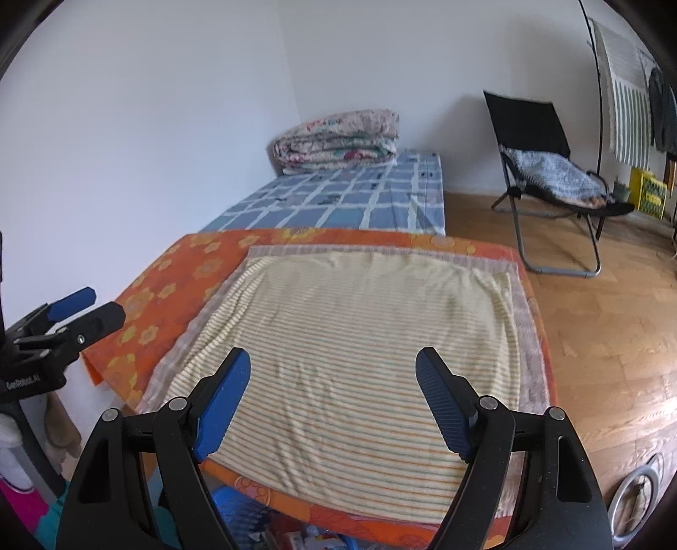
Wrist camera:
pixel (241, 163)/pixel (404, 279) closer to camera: Pixel (404, 279).
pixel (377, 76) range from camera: 1.34 metres.
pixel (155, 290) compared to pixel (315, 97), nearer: Pixel (155, 290).
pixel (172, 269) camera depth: 0.73 metres.
